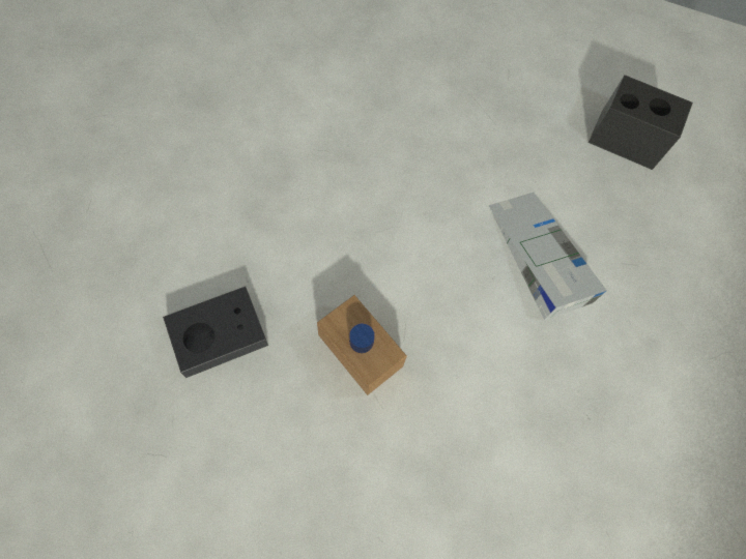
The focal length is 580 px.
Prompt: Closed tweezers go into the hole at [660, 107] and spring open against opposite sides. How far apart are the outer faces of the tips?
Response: 2 cm

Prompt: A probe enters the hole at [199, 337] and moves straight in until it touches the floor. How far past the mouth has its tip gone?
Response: 1 cm

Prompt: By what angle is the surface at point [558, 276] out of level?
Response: 14°

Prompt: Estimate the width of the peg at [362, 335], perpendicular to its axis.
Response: 2 cm

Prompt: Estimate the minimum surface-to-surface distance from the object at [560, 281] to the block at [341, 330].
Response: 14 cm

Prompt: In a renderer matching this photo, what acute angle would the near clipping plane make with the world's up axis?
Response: 67°

